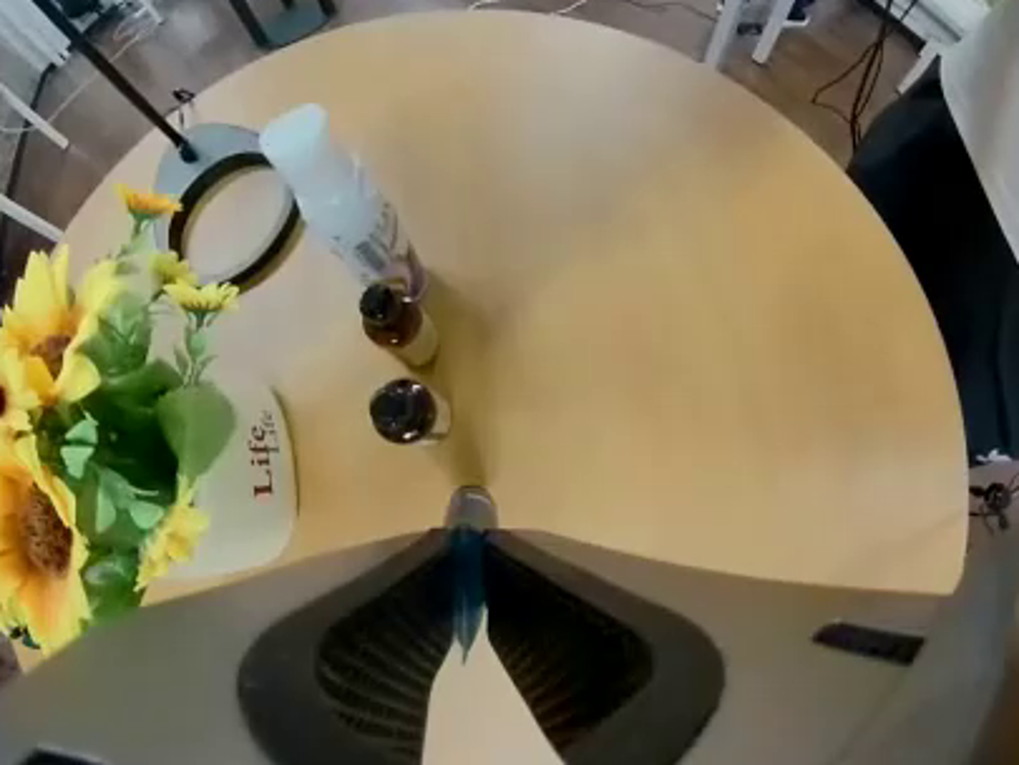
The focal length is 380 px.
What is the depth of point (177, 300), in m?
0.148
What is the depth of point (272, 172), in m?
0.303
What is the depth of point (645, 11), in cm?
143.8
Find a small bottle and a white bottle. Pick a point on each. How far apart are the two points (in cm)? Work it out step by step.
Small bottle: at (408, 413), depth ≈ 15.2 cm
White bottle: at (340, 205), depth ≈ 14.8 cm
Difference in the image plane ≈ 9.0 cm
Depth difference = 15.2 − 14.8 = 0.4 cm
Total distance = √(difference in the image plane² + depth difference²) = √(9.0² + 0.4²) = 9.0 cm
